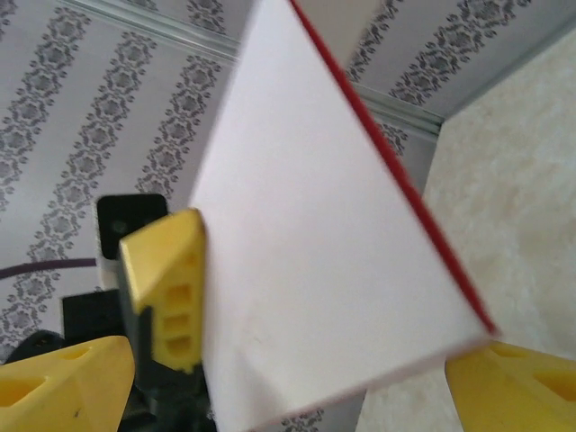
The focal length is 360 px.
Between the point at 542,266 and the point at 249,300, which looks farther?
the point at 542,266

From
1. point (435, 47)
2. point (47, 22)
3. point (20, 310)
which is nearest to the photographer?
point (435, 47)

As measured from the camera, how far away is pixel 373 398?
0.55 meters

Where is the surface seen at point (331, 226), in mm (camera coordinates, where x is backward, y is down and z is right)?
(-62, 1, 8)

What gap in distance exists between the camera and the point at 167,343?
135 mm

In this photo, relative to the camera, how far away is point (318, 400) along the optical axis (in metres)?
0.07

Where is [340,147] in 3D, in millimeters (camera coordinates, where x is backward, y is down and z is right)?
(-60, -12, 9)

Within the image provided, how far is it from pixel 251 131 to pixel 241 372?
6.8cm

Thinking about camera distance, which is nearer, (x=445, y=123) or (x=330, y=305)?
(x=330, y=305)

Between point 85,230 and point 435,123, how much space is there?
0.70m

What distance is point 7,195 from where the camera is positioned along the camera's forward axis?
25.25 inches

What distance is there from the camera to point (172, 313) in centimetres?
13.0

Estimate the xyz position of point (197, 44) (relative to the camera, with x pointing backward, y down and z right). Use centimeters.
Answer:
(-69.2, -34.5, -17.8)

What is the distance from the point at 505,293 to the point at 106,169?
0.66 metres

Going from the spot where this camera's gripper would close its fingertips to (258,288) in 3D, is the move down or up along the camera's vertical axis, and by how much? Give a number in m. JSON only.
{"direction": "up", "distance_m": 0.018}

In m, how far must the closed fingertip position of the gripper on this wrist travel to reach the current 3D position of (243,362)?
0.02

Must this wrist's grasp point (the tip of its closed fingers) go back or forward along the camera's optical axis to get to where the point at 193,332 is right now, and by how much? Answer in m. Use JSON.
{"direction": "forward", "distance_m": 0.045}

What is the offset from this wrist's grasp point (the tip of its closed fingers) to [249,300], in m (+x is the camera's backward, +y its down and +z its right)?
(-0.002, -0.014, -0.011)

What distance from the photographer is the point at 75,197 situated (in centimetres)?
65.3

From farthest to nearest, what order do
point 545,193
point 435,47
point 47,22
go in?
point 47,22 > point 435,47 > point 545,193

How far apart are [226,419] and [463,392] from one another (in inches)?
2.92

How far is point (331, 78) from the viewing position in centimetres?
6.1

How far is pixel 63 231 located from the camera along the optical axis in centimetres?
64.5

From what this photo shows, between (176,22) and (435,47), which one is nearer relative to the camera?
(435,47)

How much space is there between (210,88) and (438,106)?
1.459 ft

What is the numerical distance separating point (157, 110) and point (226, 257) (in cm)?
66.1

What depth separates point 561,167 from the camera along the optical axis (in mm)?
329
